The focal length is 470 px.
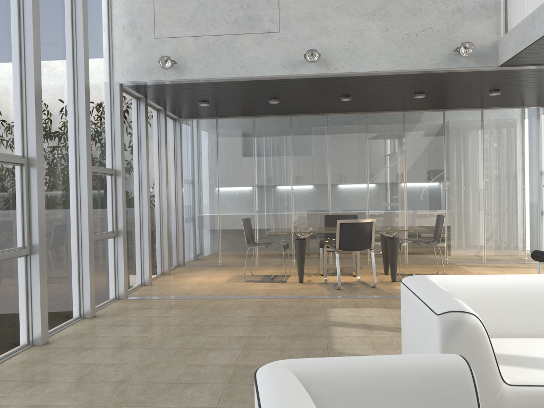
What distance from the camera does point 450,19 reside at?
550 centimetres

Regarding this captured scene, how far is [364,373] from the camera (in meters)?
1.44

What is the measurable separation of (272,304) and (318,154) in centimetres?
371

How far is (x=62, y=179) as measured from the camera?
4.66 metres

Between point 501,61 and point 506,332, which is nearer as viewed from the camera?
point 506,332

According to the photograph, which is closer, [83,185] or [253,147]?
[83,185]

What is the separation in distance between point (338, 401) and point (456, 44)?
5.16m

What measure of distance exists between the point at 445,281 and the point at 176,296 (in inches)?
151

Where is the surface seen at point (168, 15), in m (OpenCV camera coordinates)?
(-1.27, -2.31, 5.77)

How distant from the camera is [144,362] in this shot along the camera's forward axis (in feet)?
11.8

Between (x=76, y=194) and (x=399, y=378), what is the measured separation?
4293 mm

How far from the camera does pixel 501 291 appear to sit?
2.82m

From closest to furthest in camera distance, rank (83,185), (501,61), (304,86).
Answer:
(83,185) < (501,61) < (304,86)

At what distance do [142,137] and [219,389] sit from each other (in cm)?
455

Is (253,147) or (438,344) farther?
(253,147)

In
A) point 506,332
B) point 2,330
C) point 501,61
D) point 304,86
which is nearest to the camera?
point 506,332

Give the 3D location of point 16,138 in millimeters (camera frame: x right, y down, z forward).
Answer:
(-2137, -548, 3936)

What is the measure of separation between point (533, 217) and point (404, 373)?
7811mm

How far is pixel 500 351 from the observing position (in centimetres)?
250

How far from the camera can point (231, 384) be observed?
3.12 m

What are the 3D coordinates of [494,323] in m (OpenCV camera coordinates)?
(1.32, 0.70, 2.78)

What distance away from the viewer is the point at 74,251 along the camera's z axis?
486 cm

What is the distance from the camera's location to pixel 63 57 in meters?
4.73
